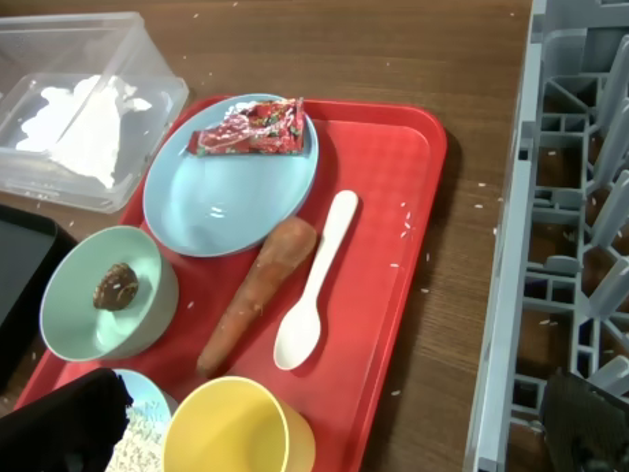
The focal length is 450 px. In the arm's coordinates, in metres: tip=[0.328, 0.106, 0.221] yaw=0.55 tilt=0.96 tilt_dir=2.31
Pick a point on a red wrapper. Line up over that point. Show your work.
Red wrapper: at (261, 126)
Going straight down, the gripper lands at: (422, 446)
Offset right in the picture: about -0.128 m
Offset up in the picture: about 0.284 m
Picture right, in the arm's axes = (cos(yaw), sin(yaw)) = (cos(0.55), sin(0.55)) = (0.853, 0.523)
Picture up, in the arm's axes = (-sin(yaw), cos(yaw)) = (-0.523, 0.853)
Move = offset right * picture right + offset up * picture up = -0.128 * (0.853, 0.523) + 0.284 * (-0.523, 0.853) = (-0.258, 0.175) m
New position = tip + move = (0.328, 0.106) + (-0.258, 0.175) = (0.070, 0.281) m
Length of the move = sqrt((-0.258)^2 + 0.175^2) = 0.312 m
Lined up already (within 0.02 m)? 0.312 >= 0.02, so no
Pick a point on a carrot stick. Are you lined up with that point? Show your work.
Carrot stick: at (289, 244)
Going straight down, the gripper lands at: (422, 446)
Offset right in the picture: about -0.088 m
Offset up in the picture: about 0.143 m
Picture right, in the arm's axes = (cos(yaw), sin(yaw)) = (cos(0.55), sin(0.55)) = (0.853, 0.523)
Picture up, in the arm's axes = (-sin(yaw), cos(yaw)) = (-0.523, 0.853)
Move = offset right * picture right + offset up * picture up = -0.088 * (0.853, 0.523) + 0.143 * (-0.523, 0.853) = (-0.150, 0.076) m
New position = tip + move = (0.328, 0.106) + (-0.150, 0.076) = (0.178, 0.182) m
Length of the move = sqrt((-0.150)^2 + 0.076^2) = 0.168 m
Lined up (within 0.02 m)? 0.168 >= 0.02, so no
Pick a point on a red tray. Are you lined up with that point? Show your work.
Red tray: at (380, 140)
Going straight down, the gripper lands at: (422, 446)
Offset right in the picture: about -0.015 m
Offset up in the picture: about 0.257 m
Picture right, in the arm's axes = (cos(yaw), sin(yaw)) = (cos(0.55), sin(0.55)) = (0.853, 0.523)
Picture up, in the arm's axes = (-sin(yaw), cos(yaw)) = (-0.523, 0.853)
Move = offset right * picture right + offset up * picture up = -0.015 * (0.853, 0.523) + 0.257 * (-0.523, 0.853) = (-0.147, 0.211) m
New position = tip + move = (0.328, 0.106) + (-0.147, 0.211) = (0.181, 0.317) m
Length of the move = sqrt((-0.147)^2 + 0.211^2) = 0.257 m
Lined up (within 0.02 m)? 0.257 >= 0.02, so no
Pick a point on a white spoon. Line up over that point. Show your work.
White spoon: at (298, 334)
Going straight down, the gripper lands at: (422, 446)
Offset right in the picture: about -0.086 m
Offset up in the picture: about 0.078 m
Picture right, in the arm's axes = (cos(yaw), sin(yaw)) = (cos(0.55), sin(0.55)) = (0.853, 0.523)
Picture up, in the arm's axes = (-sin(yaw), cos(yaw)) = (-0.523, 0.853)
Move = offset right * picture right + offset up * picture up = -0.086 * (0.853, 0.523) + 0.078 * (-0.523, 0.853) = (-0.114, 0.022) m
New position = tip + move = (0.328, 0.106) + (-0.114, 0.022) = (0.214, 0.128) m
Length of the move = sqrt((-0.114)^2 + 0.022^2) = 0.116 m
Lined up already (within 0.02 m)? 0.116 >= 0.02, so no
